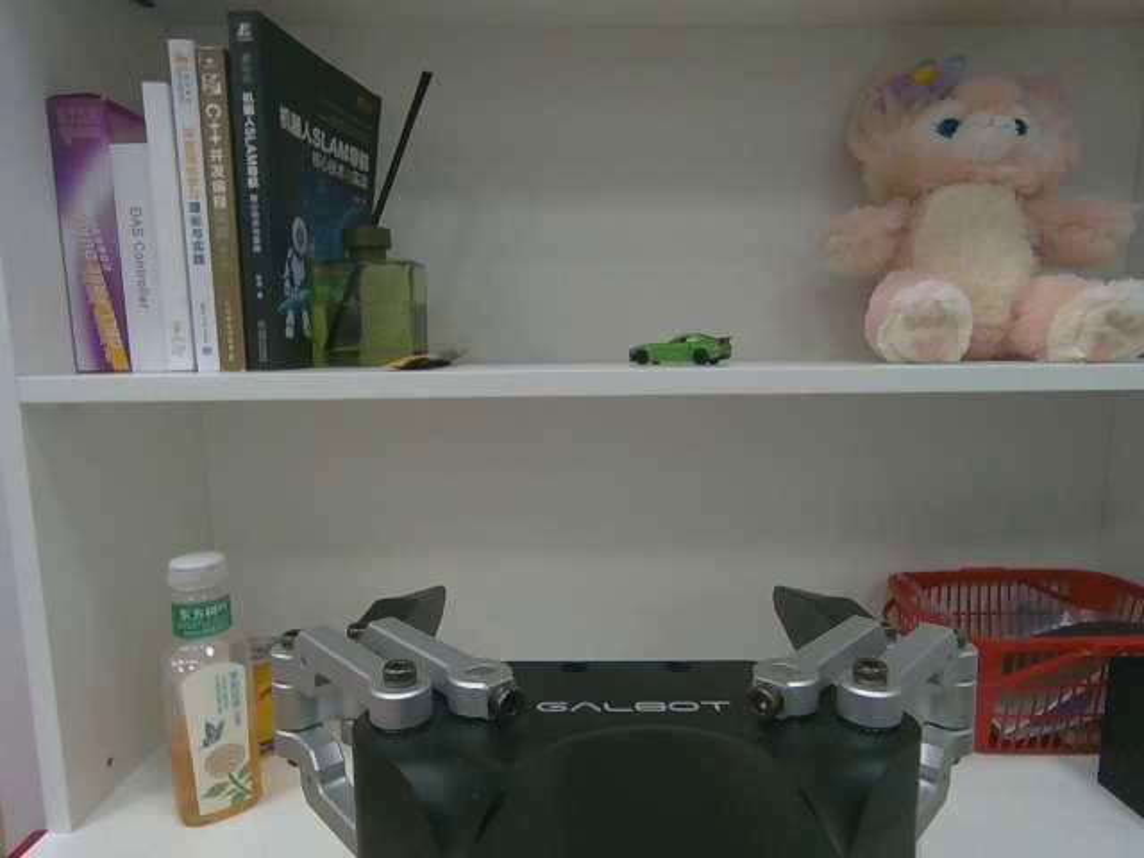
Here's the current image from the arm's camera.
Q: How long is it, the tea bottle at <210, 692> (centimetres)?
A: The actual length of the tea bottle at <210, 692> is close to 20.8 cm.
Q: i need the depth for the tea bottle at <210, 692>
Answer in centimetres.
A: The photo places the tea bottle at <210, 692> at a depth of 52.3 cm.
